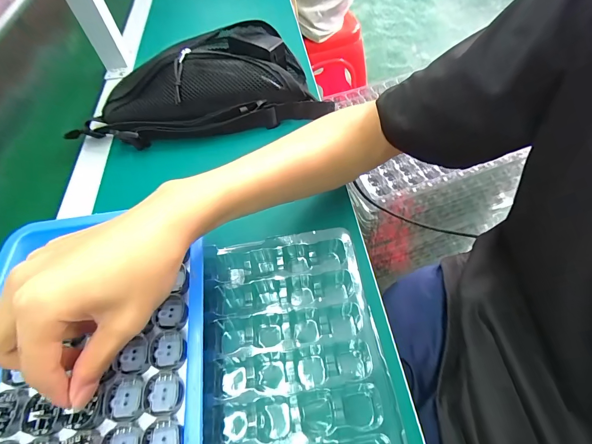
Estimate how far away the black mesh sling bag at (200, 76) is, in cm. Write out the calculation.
Endpoints: (64, 135), (307, 81)
Physical size ~ 33.8 cm
Apparent size = sqrt((307 - 64)**2 + (135 - 81)**2) = 249 px
Focal length ~ 320 px
Distance from the camera = focal length * physical size / apparent size = 320 * 33.8 / 249 = 43.4 cm
